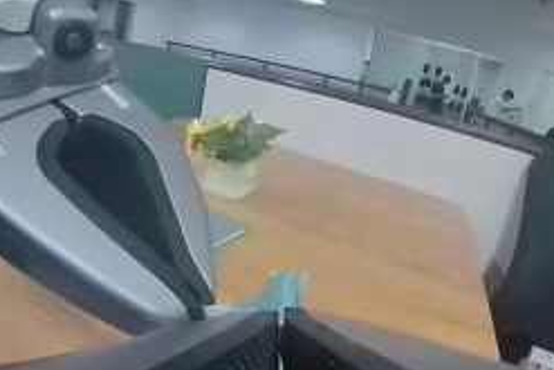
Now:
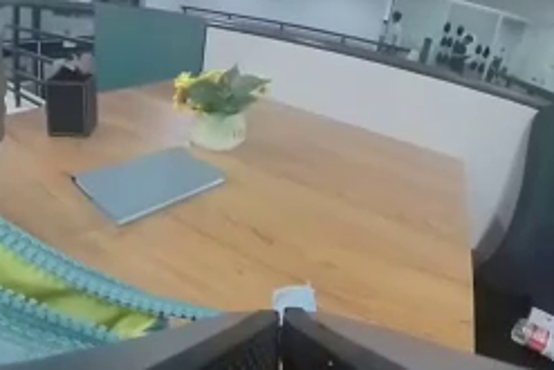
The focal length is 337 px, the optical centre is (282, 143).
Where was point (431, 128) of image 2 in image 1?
[431, 174]
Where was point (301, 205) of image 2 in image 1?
[323, 257]
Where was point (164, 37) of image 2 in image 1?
[165, 77]
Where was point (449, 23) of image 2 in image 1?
[428, 64]
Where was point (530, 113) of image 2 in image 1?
[526, 159]
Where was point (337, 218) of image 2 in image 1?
[360, 270]
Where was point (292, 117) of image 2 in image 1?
[296, 163]
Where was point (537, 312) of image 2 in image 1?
[537, 351]
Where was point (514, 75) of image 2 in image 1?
[491, 113]
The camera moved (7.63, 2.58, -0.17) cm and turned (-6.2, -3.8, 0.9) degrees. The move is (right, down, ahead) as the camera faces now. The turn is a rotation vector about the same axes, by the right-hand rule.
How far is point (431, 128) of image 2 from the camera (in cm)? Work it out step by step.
Same point in image 1: (431, 174)
Lens distortion: too large to triangulate
Estimated depth ≈ 93.0 cm
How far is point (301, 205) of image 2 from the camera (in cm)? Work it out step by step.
Same point in image 1: (323, 257)
Lens distortion: small
Without the rotation = (323, 257) rotated by (6.2, 3.8, -0.9) degrees = (346, 218)
Parallax in x = 346 − 301 = 45 px
Pixels from centre = 346 − 282 = 64 px
Depth = (focal length × move right − pixels from centre × move ahead) / parallax = (337 × 7.63 − 64 × (-0.17)) / 45 = (2571.31 − (-10.88)) / 45 = 2582.19 / 45 = 57.4 cm
